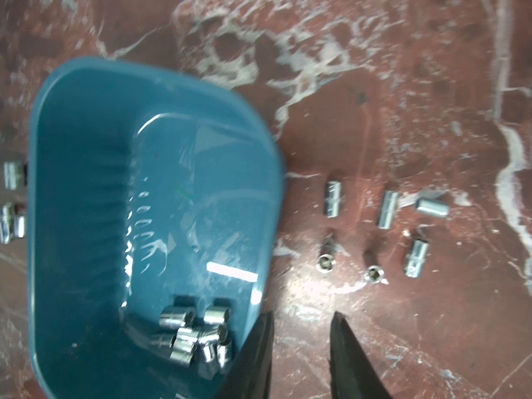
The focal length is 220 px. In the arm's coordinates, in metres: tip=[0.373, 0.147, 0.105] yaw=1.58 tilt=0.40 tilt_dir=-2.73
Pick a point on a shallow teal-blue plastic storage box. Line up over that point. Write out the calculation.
Shallow teal-blue plastic storage box: pixel (157, 172)
Spot straight below the gripper: (318, 250)
Error right in the image ~ -0.145 m
Error up in the image ~ 0.058 m
Image right, in the arm's axes = (cos(yaw), sin(yaw)) = (cos(1.58), sin(1.58)) = (-0.009, 1.000)
Image up, in the arm's axes = (-sin(yaw), cos(yaw)) = (-1.000, -0.009)
Move = error right * image right + error up * image up = -0.145 * (-0.009, 1.000) + 0.058 * (-1.000, -0.009) = (-0.057, -0.146) m
New position = tip + move = (0.373, 0.147) + (-0.057, -0.146) = (0.316, 0.001) m
Length of the move = sqrt((-0.057)**2 + (-0.146)**2) = 0.157 m
Lined up before the move (within 0.02 m)? 0.157 >= 0.02, so no
